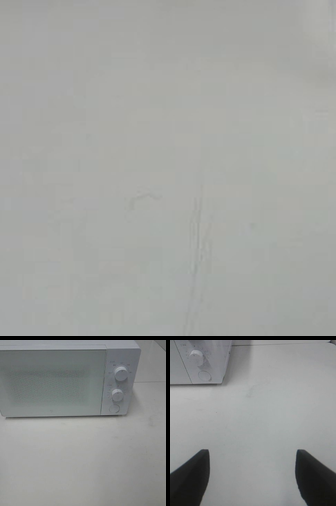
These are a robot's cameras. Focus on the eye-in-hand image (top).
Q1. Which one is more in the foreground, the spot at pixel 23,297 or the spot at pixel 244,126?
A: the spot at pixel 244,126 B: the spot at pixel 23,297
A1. B

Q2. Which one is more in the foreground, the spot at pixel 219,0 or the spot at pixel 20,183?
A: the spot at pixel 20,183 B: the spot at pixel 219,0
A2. A

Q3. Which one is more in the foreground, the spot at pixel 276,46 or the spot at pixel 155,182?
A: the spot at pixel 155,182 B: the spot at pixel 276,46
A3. A

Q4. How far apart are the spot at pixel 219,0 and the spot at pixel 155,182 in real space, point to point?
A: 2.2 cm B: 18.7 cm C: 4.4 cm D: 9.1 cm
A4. B

